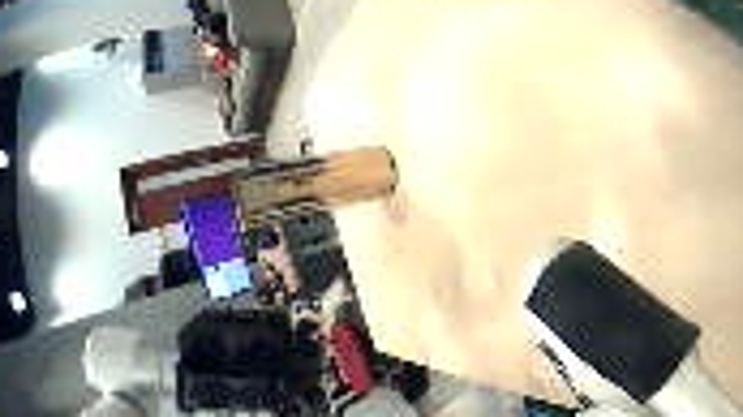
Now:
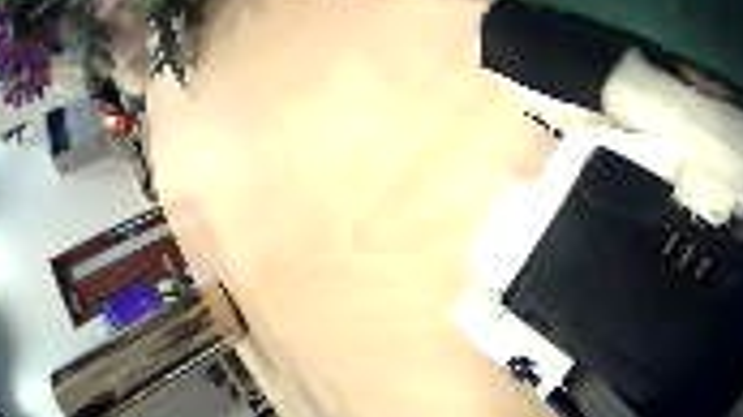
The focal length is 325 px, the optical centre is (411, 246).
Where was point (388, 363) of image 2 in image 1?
[565, 137]
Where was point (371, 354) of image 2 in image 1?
[554, 135]
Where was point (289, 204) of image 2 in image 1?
[530, 61]
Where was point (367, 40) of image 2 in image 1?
[597, 5]
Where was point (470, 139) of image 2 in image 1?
[626, 35]
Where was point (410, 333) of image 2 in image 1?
[586, 111]
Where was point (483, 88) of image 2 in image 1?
[632, 23]
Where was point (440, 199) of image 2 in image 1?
[614, 52]
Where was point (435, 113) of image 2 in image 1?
[617, 28]
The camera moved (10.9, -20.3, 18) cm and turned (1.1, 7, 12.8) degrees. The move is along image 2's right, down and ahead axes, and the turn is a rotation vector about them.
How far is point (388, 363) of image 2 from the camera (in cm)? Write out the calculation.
Match in image 1: (565, 137)
Lens distortion: too large to triangulate
Depth by eye ≈ 16.3 cm
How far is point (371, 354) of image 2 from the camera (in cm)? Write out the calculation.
Match in image 1: (554, 135)
Lens distortion: too large to triangulate
Depth by eye ≈ 17.1 cm
